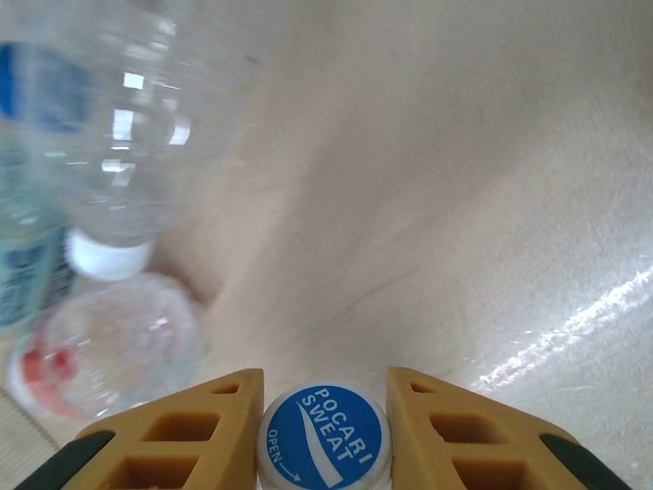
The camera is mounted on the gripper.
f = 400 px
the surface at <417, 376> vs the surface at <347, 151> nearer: the surface at <417, 376>
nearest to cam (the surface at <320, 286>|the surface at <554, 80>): the surface at <554, 80>
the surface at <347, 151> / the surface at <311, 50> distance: 35mm
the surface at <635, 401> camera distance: 133mm
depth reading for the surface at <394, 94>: 128mm
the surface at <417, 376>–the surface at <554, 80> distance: 87mm
